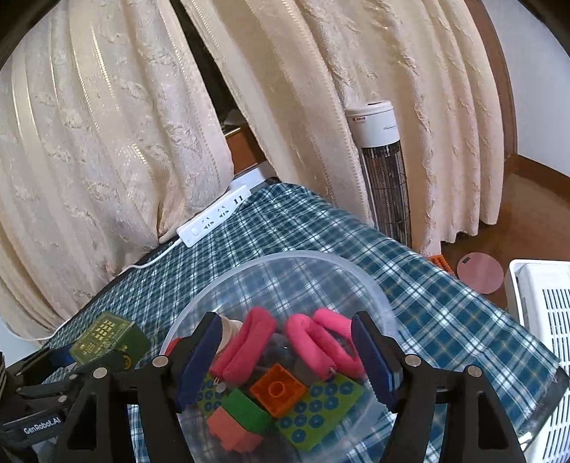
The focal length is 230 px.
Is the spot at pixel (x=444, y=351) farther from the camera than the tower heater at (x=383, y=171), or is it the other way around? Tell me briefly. The farther one is the tower heater at (x=383, y=171).
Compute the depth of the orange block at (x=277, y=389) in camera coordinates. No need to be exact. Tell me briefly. Estimated at 14 centimeters.
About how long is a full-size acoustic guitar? About 1 metre
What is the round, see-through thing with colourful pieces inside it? It is a clear bowl.
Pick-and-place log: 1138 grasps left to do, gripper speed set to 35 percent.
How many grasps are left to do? 1138 grasps
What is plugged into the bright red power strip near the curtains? The strip near the curtains is white, not red, and a white cable runs from it.
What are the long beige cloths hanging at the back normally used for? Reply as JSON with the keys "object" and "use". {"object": "curtains", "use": "covering a window to block light and give privacy"}
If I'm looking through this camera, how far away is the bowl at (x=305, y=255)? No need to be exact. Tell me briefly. Roughly 24 centimeters.
